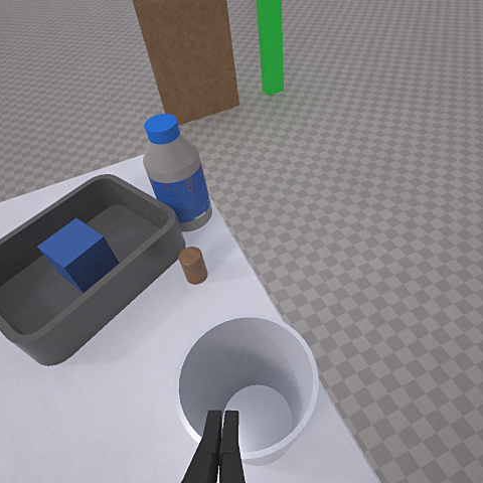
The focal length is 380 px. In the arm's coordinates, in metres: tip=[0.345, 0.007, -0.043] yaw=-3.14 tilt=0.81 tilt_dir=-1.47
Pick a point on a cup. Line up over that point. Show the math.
Cup: at (249, 382)
Going straight down, the gripper lands at: (238, 457)
Offset right in the picture ≈ -0.003 m
Offset up in the picture ≈ 0.066 m
Picture right, in the arm's axes = (cos(yaw), sin(yaw)) = (cos(-3.14), sin(-3.14)) = (-1.000, -0.002)
Picture up, in the arm's axes = (-sin(yaw), cos(yaw)) = (0.002, -1.000)
Move = offset right · picture right + offset up · picture up = -0.003 · (-1.000, -0.002) + 0.066 · (0.002, -1.000) = (0.003, -0.066) m
New position = tip + move = (0.345, 0.007) + (0.003, -0.066) = (0.348, -0.059) m
Distance to move = √(0.003² + (-0.066)²) = 0.066 m
Lined up to begin with (within 0.02 m)? 0.066 ≥ 0.02, so no
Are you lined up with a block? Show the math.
Block: at (79, 255)
Going straight down, the gripper lands at: (238, 457)
Offset right in the picture ≈ -0.156 m
Offset up in the picture ≈ 0.172 m
Picture right, in the arm's axes = (cos(yaw), sin(yaw)) = (cos(-3.14), sin(-3.14)) = (-1.000, -0.002)
Picture up, in the arm's axes = (-sin(yaw), cos(yaw)) = (0.002, -1.000)
Move = offset right · picture right + offset up · picture up = -0.156 · (-1.000, -0.002) + 0.172 · (0.002, -1.000) = (0.156, -0.172) m
New position = tip + move = (0.345, 0.007) + (0.156, -0.172) = (0.501, -0.165) m
Distance to move = √(0.156² + (-0.172)²) = 0.232 m
Lined up (within 0.02 m)? 0.232 ≥ 0.02, so no
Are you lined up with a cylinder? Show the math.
Cylinder: at (193, 265)
Going straight down, the gripper lands at: (238, 457)
Offset right in the picture ≈ -0.054 m
Offset up in the picture ≈ 0.167 m
Picture right, in the arm's axes = (cos(yaw), sin(yaw)) = (cos(-3.14), sin(-3.14)) = (-1.000, -0.002)
Picture up, in the arm's axes = (-sin(yaw), cos(yaw)) = (0.002, -1.000)
Move = offset right · picture right + offset up · picture up = -0.054 · (-1.000, -0.002) + 0.167 · (0.002, -1.000) = (0.054, -0.167) m
New position = tip + move = (0.345, 0.007) + (0.054, -0.167) = (0.399, -0.160) m
Distance to move = √(0.054² + (-0.167)²) = 0.176 m
Lined up (within 0.02 m)? 0.176 ≥ 0.02, so no
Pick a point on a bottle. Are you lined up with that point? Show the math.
Bottle: at (176, 172)
Going straight down, the gripper lands at: (238, 457)
Offset right in the picture ≈ -0.068 m
Offset up in the picture ≈ 0.239 m
Picture right, in the arm's axes = (cos(yaw), sin(yaw)) = (cos(-3.14), sin(-3.14)) = (-1.000, -0.002)
Picture up, in the arm's axes = (-sin(yaw), cos(yaw)) = (0.002, -1.000)
Move = offset right · picture right + offset up · picture up = -0.068 · (-1.000, -0.002) + 0.239 · (0.002, -1.000) = (0.068, -0.239) m
New position = tip + move = (0.345, 0.007) + (0.068, -0.239) = (0.413, -0.232) m
Distance to move = √(0.068² + (-0.239)²) = 0.248 m
Lined up (within 0.02 m)? 0.248 ≥ 0.02, so no
